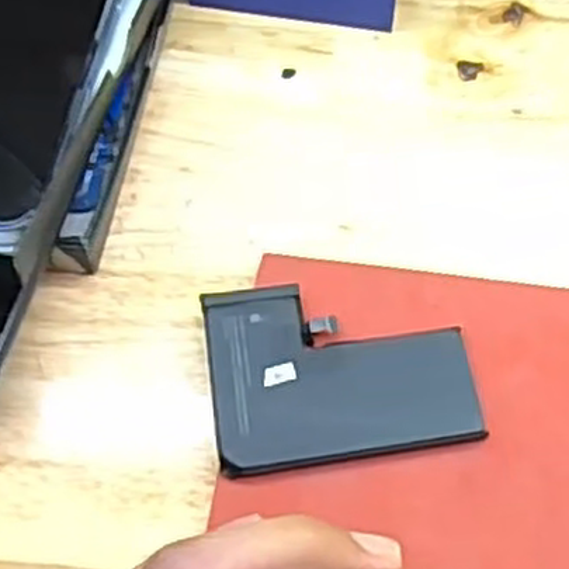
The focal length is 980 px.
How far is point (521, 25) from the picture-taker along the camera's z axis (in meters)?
0.383

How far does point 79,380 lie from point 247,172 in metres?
0.093

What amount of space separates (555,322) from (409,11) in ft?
0.491

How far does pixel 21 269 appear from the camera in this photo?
0.939ft

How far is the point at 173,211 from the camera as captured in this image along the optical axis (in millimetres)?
339

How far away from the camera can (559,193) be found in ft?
1.121

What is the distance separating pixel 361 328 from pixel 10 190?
112 millimetres

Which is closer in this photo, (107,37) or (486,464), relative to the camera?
(486,464)

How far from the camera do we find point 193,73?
1.216 feet

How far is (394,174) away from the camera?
0.346 m

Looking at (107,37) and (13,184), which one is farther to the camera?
(107,37)

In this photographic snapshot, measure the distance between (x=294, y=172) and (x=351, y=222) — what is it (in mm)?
30

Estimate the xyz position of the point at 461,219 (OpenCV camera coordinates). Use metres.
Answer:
(0.061, -0.022, 0.332)

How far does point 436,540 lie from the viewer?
27.2 cm

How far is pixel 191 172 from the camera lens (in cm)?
34.7

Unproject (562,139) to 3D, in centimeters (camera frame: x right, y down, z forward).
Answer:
(10.3, -5.3, 35.4)

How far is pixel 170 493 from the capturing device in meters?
0.288

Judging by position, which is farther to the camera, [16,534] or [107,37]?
[107,37]

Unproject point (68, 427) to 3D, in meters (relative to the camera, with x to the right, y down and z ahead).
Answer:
(-0.063, 0.042, 0.299)

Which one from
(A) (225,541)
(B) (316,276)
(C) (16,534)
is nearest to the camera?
(A) (225,541)

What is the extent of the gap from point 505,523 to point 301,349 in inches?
3.04

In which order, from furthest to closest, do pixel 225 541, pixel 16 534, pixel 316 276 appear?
pixel 316 276, pixel 16 534, pixel 225 541

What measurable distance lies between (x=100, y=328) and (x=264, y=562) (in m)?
0.142
